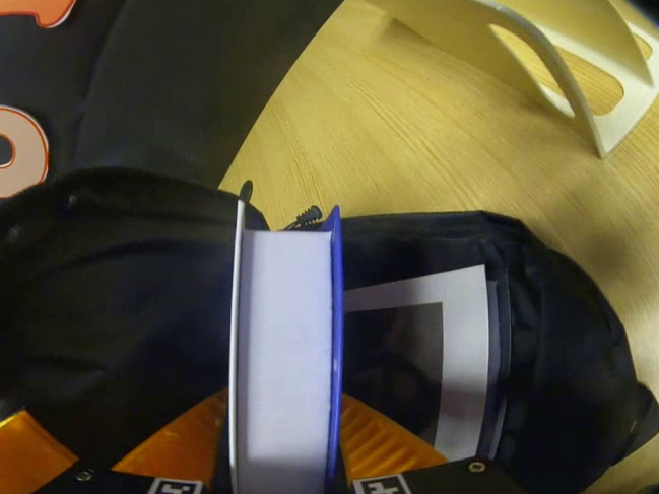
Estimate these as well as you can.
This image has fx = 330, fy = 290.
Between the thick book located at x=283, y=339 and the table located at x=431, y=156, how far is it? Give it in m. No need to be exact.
0.21 metres
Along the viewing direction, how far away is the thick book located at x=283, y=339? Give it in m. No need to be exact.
0.11 metres
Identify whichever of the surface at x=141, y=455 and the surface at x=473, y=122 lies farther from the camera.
The surface at x=473, y=122
